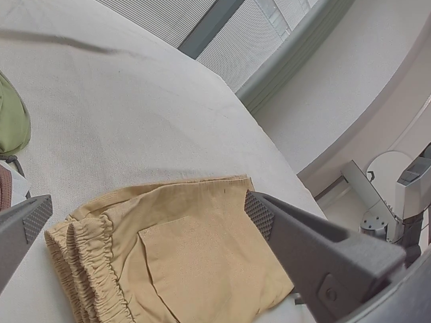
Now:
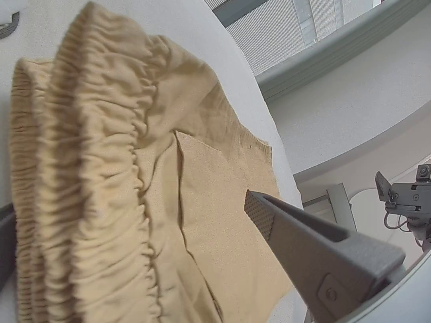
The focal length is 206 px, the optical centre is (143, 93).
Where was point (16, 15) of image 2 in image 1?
[27, 194]
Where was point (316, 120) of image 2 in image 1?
[307, 112]
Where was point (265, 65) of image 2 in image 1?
[246, 74]
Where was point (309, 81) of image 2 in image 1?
[289, 78]
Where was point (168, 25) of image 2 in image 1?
[130, 119]
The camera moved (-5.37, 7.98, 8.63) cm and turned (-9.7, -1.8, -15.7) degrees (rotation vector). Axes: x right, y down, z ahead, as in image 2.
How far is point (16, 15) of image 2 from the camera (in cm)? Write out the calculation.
Match in image 1: (27, 194)
Lens distortion: too large to triangulate
Depth by eye ≈ 10.1 cm
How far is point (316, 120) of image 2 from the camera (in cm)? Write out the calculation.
Match in image 1: (307, 112)
Lens distortion: too large to triangulate
Depth by eye ≈ 156.6 cm
